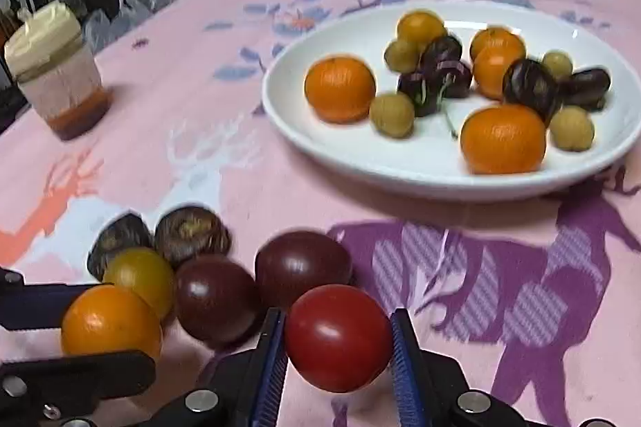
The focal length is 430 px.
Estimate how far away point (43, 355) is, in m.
0.19
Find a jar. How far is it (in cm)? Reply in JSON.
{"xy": [50, 59], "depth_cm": 29.4}
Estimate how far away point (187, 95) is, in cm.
35.4
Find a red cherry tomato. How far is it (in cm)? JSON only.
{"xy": [338, 334], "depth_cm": 10.6}
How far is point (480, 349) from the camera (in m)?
0.16
